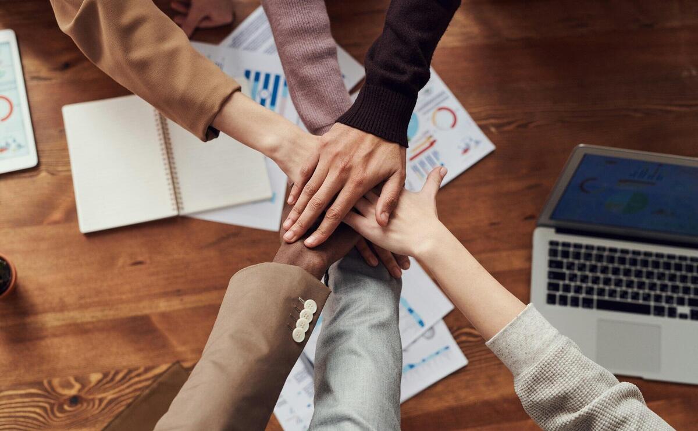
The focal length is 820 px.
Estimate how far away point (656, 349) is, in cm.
112.4
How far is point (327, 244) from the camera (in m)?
1.028
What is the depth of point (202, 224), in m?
1.169
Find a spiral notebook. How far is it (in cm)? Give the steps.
Position in the image: (152, 165)
Endpoints: (68, 151), (269, 185)
Apparent size = √((269 − 68)² + (185 − 151)²) = 204 px
Physical size ≈ 29.1 cm
Distance = focal length × physical size ÷ apparent size = 820 × 29.1 ÷ 204 = 117.0 cm
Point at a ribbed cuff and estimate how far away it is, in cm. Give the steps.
Position in the image: (381, 114)
Endpoints: (349, 108), (409, 118)
Apparent size = √((409 − 349)² + (118 − 108)²) = 61 px
Physical size ≈ 7.7 cm
Distance = focal length × physical size ÷ apparent size = 820 × 7.7 ÷ 61 = 103.5 cm
